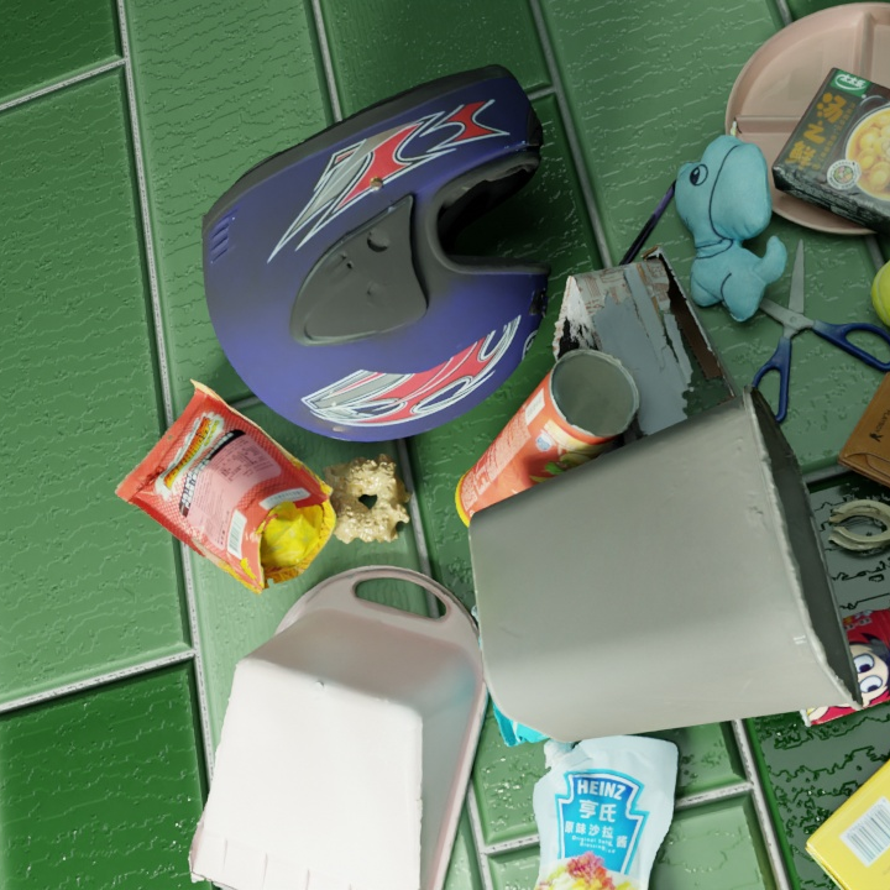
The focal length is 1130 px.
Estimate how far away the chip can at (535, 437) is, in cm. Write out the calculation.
Opposite edges: (607, 354), (467, 526)
Physical span across the line of sight ≈ 17.1 cm
Span in the image = √((607 − 467)² + (526 − 354)²) = 222 px
Distance = focal length × physical span ÷ span in the image = 1130 × 17.1 ÷ 222 = 87.0 cm
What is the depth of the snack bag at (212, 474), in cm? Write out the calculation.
Opposite edges: (160, 438), (319, 552)
Physical span across the line of sight ≈ 17.0 cm
Span in the image = √((319 − 160)² + (552 − 438)²) = 196 px
Distance = focal length × physical span ÷ span in the image = 1130 × 17.0 ÷ 196 = 98.0 cm
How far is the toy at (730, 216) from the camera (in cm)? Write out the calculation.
Opposite edges: (715, 138), (746, 321)
Physical span across the line of sight ≈ 15.8 cm
Span in the image = √((746 − 715)² + (321 − 138)²) = 186 px
Distance = focal length × physical span ÷ span in the image = 1130 × 15.8 ÷ 186 = 96.0 cm
